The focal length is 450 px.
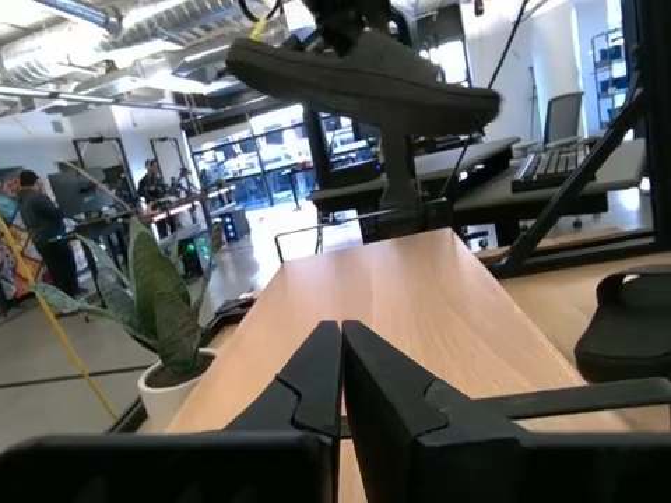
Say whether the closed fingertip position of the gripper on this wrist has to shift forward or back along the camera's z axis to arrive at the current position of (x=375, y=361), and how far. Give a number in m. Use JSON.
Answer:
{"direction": "back", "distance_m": 0.027}

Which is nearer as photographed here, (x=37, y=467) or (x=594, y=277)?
(x=37, y=467)

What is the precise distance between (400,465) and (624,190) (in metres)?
1.021

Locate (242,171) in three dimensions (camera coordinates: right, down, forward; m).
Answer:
(-1.075, -0.921, 5.134)

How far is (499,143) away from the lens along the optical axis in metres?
1.432

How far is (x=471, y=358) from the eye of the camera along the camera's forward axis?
0.785 ft

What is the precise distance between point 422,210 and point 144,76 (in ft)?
17.094

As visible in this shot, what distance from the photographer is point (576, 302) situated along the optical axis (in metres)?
0.617

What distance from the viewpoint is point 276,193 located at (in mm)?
5146

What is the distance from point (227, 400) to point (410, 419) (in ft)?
0.668

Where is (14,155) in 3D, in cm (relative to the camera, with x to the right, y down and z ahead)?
(-352.2, -105.4, 463.9)

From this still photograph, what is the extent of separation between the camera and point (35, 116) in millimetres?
4709

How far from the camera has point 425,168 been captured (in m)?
1.234

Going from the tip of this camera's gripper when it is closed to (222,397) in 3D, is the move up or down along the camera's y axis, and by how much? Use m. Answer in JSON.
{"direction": "down", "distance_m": 0.062}

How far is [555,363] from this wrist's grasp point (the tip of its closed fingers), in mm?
149

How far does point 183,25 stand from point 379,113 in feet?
15.308

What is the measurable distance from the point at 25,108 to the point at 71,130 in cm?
49.5

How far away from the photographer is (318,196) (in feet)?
4.372

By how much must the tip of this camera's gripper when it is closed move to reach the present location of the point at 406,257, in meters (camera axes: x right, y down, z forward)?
(0.066, -0.014, 0.330)

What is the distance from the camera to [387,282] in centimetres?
38.3

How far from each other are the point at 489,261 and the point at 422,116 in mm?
409

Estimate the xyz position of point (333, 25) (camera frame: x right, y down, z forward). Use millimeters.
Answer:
(-3, -231, 465)

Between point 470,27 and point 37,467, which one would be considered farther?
point 470,27

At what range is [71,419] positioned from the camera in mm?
2358

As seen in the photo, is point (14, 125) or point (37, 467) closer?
point (37, 467)

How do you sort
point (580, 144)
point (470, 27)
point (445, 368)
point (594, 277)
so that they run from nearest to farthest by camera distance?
1. point (445, 368)
2. point (594, 277)
3. point (580, 144)
4. point (470, 27)

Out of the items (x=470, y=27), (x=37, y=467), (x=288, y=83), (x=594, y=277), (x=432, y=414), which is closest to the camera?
(x=37, y=467)
